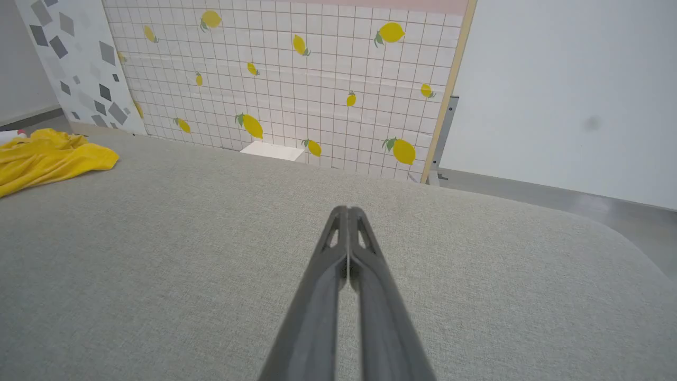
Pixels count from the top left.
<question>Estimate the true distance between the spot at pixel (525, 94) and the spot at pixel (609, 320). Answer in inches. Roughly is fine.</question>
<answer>33 inches</answer>
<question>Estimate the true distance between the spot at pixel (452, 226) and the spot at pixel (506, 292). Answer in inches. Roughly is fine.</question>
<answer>4 inches</answer>
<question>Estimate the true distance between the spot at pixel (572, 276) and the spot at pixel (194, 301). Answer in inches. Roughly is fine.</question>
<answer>16 inches</answer>
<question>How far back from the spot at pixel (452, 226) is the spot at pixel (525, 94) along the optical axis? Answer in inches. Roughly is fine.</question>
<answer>20 inches</answer>
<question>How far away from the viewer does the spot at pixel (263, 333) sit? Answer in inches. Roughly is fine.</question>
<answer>8 inches</answer>
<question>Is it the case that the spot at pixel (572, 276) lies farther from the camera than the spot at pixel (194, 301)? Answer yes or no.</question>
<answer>Yes</answer>
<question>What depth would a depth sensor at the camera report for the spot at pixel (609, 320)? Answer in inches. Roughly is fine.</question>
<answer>10 inches</answer>
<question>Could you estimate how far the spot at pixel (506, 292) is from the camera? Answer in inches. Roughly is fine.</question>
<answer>10 inches</answer>
